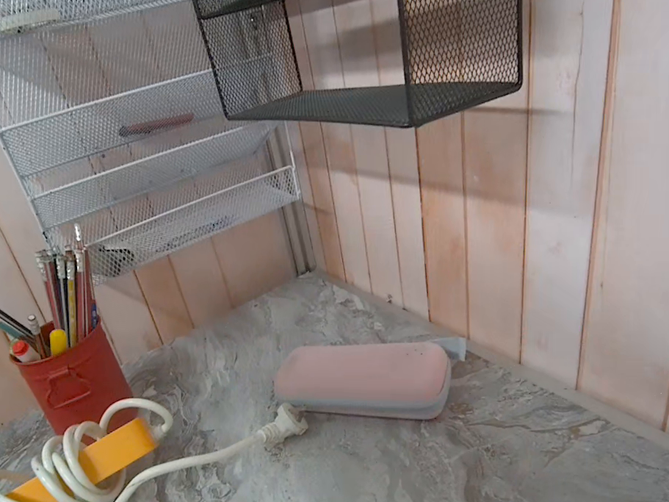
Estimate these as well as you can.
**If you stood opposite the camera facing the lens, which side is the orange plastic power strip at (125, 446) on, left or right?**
Right

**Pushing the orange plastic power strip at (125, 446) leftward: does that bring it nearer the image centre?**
No

